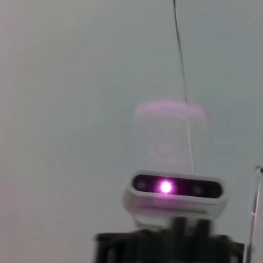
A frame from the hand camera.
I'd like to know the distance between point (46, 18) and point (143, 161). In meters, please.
0.339 meters.
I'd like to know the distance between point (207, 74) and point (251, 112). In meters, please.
0.110 meters.
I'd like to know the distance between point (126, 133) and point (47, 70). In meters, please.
0.197 meters.
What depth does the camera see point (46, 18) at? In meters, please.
0.873 meters.
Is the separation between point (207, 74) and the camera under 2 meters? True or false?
True.
